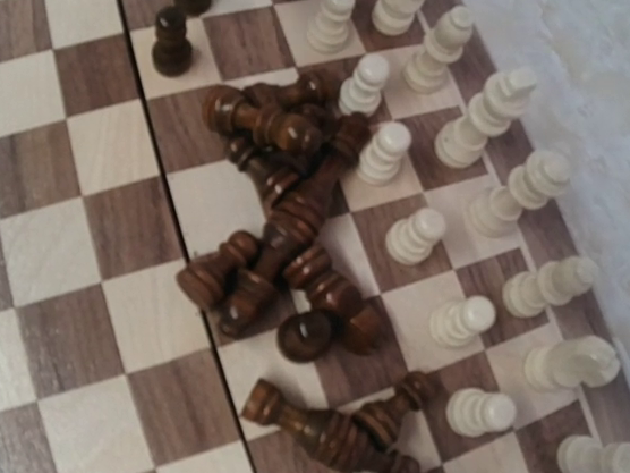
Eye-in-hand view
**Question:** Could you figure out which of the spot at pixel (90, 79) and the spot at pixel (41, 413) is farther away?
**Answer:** spot at pixel (90, 79)

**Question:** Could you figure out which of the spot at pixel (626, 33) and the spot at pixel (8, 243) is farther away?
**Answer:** spot at pixel (626, 33)

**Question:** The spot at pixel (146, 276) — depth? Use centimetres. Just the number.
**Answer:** 18.4

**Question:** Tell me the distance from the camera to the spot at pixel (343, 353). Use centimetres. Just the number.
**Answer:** 18.9

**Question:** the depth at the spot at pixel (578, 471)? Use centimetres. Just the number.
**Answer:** 18.3

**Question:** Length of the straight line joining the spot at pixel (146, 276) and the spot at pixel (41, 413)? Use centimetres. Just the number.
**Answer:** 5.5

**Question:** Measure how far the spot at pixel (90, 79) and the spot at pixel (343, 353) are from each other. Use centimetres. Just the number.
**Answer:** 13.3

